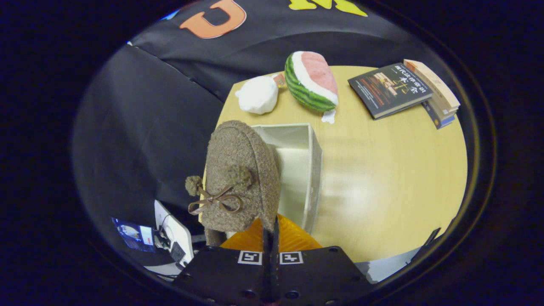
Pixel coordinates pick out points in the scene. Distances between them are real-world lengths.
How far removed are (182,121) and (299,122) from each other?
756 mm

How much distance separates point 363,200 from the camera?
27.3 cm

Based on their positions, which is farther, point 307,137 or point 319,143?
point 319,143

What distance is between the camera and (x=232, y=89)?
65.7 centimetres

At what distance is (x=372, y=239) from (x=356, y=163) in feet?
0.837

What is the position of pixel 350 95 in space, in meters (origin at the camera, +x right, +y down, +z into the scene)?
(0.252, -0.231, 0.369)

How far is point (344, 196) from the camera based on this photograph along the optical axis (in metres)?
0.298

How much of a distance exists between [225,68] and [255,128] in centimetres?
63.3

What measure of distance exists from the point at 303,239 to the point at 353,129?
360 millimetres

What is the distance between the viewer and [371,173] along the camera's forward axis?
0.285 metres

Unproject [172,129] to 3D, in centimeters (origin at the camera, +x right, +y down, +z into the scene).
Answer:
(-65.4, -19.0, 67.0)

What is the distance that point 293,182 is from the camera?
0.352 metres

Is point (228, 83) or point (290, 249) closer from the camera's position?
point (290, 249)

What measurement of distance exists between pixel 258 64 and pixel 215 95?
0.447 metres

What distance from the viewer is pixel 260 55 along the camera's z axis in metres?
0.496

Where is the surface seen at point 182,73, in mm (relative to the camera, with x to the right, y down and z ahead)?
(-584, -586, 539)

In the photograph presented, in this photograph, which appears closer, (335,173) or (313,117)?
(335,173)

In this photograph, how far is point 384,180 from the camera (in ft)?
0.860

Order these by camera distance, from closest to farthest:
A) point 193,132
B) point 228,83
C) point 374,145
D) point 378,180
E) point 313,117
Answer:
point 378,180 < point 374,145 < point 313,117 < point 228,83 < point 193,132

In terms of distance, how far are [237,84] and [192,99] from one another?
1.100ft

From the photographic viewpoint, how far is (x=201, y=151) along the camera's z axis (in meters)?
0.916

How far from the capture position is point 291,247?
75 mm

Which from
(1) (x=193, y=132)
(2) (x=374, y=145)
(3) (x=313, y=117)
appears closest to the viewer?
(2) (x=374, y=145)
